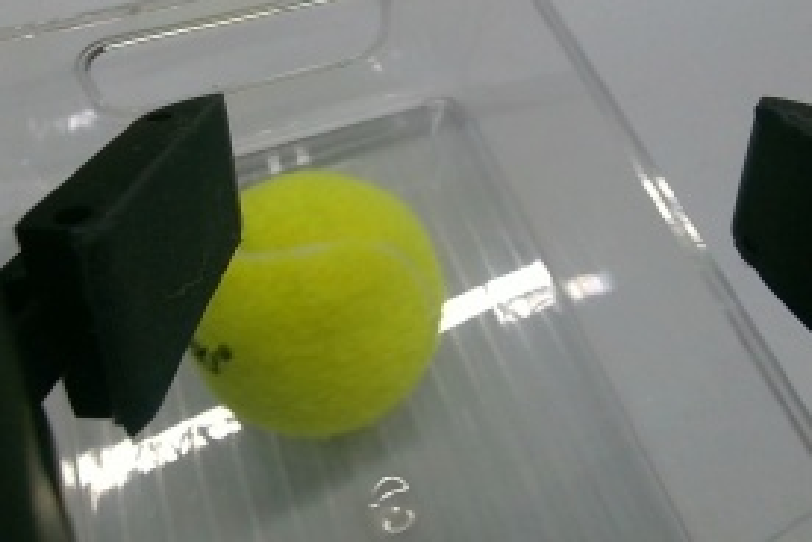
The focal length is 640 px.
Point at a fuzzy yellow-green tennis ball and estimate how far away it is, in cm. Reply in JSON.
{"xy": [316, 343], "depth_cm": 14.0}
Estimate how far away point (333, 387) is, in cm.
14.6
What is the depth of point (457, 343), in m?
0.202
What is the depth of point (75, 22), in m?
0.158
